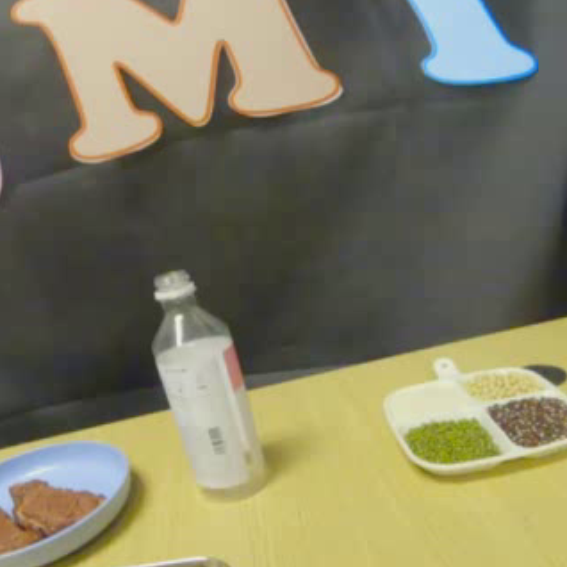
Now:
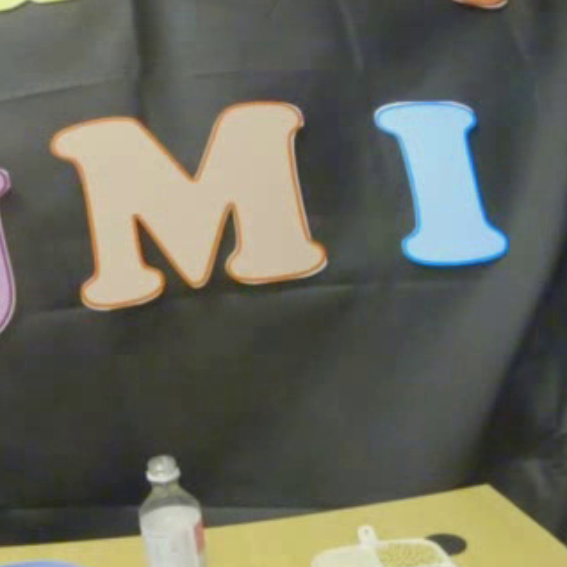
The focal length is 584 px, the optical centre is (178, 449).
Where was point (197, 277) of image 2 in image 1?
[197, 115]
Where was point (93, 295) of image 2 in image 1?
[84, 148]
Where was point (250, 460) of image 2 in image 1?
[294, 317]
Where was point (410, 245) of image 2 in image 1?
[431, 66]
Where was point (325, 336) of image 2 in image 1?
[356, 166]
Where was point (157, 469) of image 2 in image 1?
[167, 285]
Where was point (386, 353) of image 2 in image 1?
[428, 181]
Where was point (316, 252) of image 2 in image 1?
[327, 79]
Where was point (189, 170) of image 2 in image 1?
[168, 15]
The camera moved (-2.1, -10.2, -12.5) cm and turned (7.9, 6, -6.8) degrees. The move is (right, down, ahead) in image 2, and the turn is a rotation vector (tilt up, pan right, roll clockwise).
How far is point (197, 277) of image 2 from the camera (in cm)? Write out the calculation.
In image 1: (197, 115)
Lens distortion: too large to triangulate
Depth ~ 82.9 cm
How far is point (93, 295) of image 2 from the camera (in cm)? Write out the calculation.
In image 1: (84, 148)
Lens distortion: too large to triangulate
Depth ~ 84.4 cm
